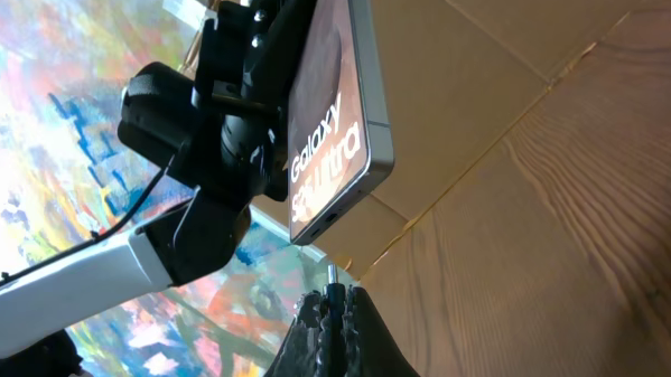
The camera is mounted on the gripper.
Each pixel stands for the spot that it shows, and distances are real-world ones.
distance between the spot at (x=626, y=269) and the spot at (x=343, y=106) - 13.7 inches
the spot at (x=509, y=139) distance from the spot at (x=212, y=138) - 23.0 inches
closer to camera (the spot at (x=322, y=91) vs the spot at (x=212, y=138)) - the spot at (x=322, y=91)
the spot at (x=626, y=269) observed depth - 13.0 inches
depth at the spot at (x=151, y=263) - 11.7 inches
which nearer the spot at (x=343, y=106) or the spot at (x=509, y=139) - the spot at (x=343, y=106)
real distance the spot at (x=151, y=263) to the spot at (x=322, y=91) - 9.3 inches
camera-to-spot at (x=80, y=153) distance - 36.8 inches
